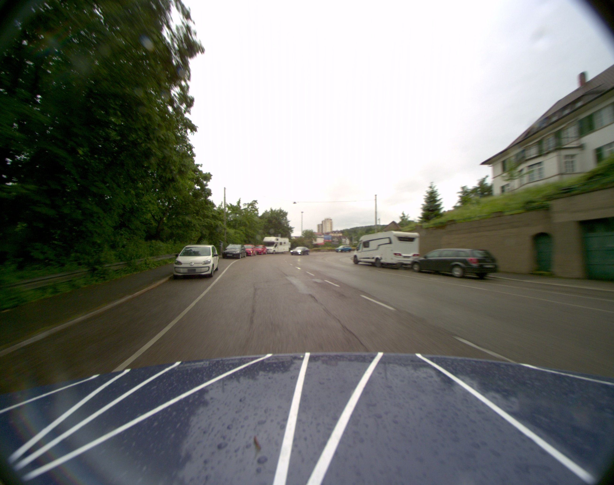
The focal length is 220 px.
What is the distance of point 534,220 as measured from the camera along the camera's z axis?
11.9 m

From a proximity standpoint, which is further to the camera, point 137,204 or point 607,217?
point 137,204

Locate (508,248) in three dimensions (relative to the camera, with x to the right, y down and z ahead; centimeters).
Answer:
(1196, 20, 1285)

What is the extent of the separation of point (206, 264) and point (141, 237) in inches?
394

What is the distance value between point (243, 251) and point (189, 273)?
13557 mm

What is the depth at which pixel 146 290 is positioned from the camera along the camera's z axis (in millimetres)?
7521

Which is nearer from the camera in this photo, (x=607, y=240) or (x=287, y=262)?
(x=607, y=240)

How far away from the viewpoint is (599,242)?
9612 mm

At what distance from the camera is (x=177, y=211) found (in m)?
19.4

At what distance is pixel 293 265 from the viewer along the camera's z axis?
17.3 metres

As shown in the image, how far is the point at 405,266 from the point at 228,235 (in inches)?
953

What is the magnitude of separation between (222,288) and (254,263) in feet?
32.6

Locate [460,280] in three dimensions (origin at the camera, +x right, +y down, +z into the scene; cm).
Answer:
(728, 170, 1029)

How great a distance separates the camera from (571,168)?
61.9 feet

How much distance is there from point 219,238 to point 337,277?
22.4m

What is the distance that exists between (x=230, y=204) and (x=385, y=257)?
95.5 feet

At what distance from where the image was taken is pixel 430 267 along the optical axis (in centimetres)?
1221

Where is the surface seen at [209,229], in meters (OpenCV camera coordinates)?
(-12.18, -1.92, 26.67)

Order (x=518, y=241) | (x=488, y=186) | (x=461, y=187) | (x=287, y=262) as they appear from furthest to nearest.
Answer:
(x=488, y=186) → (x=461, y=187) → (x=287, y=262) → (x=518, y=241)

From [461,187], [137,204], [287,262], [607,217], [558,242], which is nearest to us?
[607,217]

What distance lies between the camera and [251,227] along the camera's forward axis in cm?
3727

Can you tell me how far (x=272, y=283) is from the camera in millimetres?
9097
